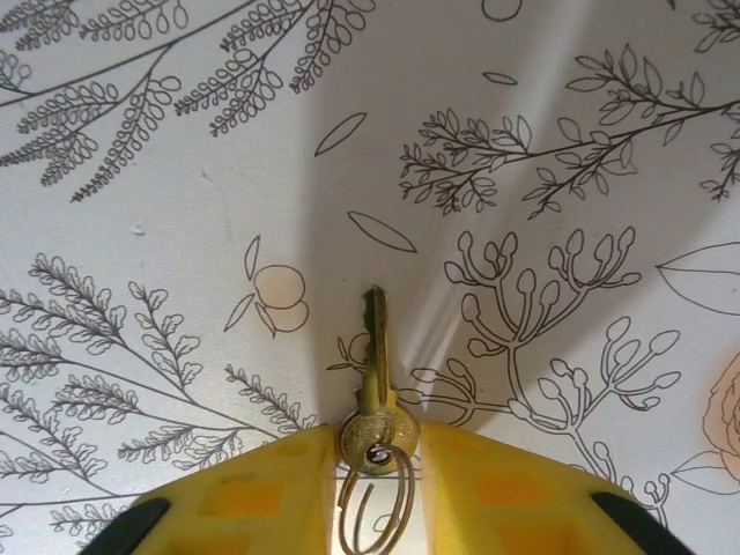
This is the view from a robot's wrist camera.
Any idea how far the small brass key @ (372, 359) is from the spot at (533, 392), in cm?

3.3 centimetres.

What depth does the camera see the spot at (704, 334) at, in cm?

8.6 centimetres.

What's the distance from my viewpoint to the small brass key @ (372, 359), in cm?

8.7 centimetres.

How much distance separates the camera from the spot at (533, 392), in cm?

9.0 centimetres.

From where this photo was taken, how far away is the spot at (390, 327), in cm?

8.6 centimetres.

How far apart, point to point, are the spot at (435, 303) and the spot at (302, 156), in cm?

3.6 centimetres.

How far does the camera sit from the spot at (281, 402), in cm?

9.1 centimetres.

